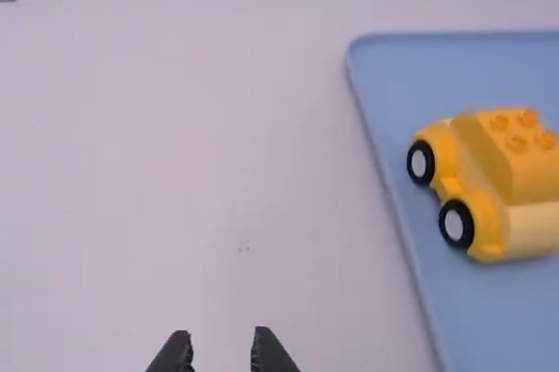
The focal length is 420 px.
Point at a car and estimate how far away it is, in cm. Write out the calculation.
Pixel: (491, 161)
Endpoints: (478, 110), (495, 261)
Size in the image = sqrt((495 - 478)^2 + (261 - 110)^2) = 152 px
Physical size ≈ 8.5 cm
Depth = focal length * physical size / size in the image = 420 * 8.5 / 152 = 23.5 cm
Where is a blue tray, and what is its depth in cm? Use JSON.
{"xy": [493, 315], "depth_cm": 22.4}
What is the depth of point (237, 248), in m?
0.26
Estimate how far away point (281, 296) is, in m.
0.23
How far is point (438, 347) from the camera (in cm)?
20.9
